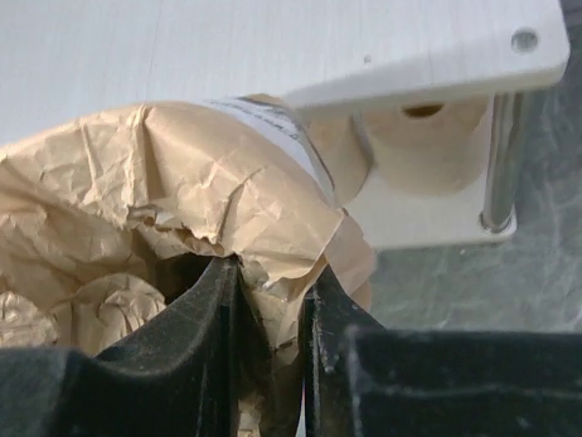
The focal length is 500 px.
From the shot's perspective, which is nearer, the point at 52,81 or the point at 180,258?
the point at 180,258

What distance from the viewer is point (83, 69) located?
0.340 m

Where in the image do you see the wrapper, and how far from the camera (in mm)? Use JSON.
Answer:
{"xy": [115, 204], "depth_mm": 116}

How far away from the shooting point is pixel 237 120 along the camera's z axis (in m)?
0.126

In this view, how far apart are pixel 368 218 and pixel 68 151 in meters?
0.447

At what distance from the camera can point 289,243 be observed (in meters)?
0.113

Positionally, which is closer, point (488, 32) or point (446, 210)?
point (488, 32)

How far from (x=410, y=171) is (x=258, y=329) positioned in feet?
1.294

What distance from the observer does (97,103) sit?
0.324 m

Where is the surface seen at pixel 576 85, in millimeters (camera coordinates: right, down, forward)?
(343, -160, 579)

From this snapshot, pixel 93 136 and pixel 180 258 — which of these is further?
pixel 180 258

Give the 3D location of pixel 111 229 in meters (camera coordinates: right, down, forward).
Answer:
(-0.046, 0.003, 0.127)

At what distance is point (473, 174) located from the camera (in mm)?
496

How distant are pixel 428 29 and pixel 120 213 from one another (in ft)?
0.696

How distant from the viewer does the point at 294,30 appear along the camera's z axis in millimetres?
293

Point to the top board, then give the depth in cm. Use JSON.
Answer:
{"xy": [266, 15], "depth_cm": 30.4}

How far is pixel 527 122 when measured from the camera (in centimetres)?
31.5

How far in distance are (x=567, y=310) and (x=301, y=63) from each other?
0.402 m

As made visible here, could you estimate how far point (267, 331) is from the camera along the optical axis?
0.383 feet
